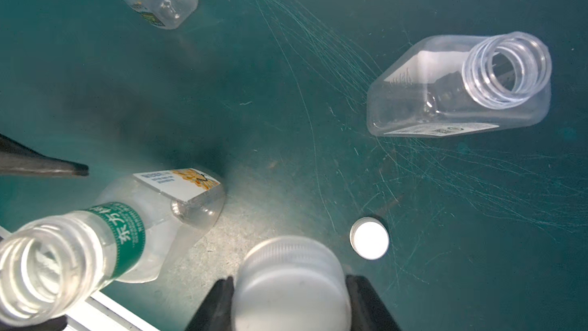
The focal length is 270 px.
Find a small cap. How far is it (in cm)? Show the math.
Location: (367, 231)
Opposite edges: (350, 238), (388, 238)
Size in the image = 388 - 350 = 38 px
Actual size ≈ 4.2 cm
Depth = focal length · actual size / size in the image = 270 · 4.2 / 38 = 29.8 cm
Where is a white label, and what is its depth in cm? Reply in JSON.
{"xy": [182, 184], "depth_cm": 22.6}
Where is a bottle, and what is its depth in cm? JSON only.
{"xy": [464, 83], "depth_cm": 17.3}
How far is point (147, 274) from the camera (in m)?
0.176
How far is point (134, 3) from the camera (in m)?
0.267
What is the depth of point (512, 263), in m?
0.300
